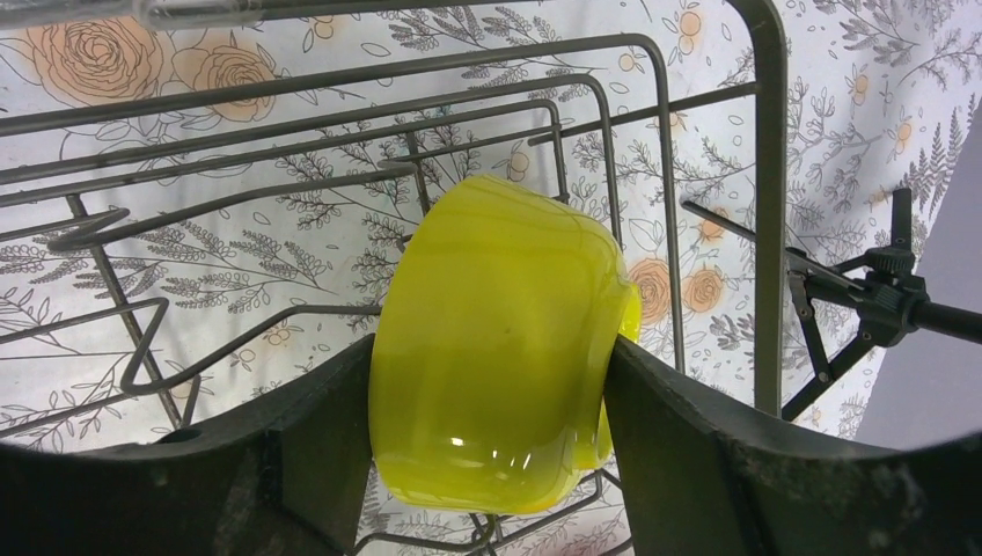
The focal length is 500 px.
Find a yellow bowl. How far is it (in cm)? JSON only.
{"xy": [513, 301], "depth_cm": 11.9}
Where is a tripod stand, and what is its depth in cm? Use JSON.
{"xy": [888, 298], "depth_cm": 25.5}
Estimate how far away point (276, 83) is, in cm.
18.7
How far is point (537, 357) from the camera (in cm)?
11.7
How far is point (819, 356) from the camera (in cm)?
30.4
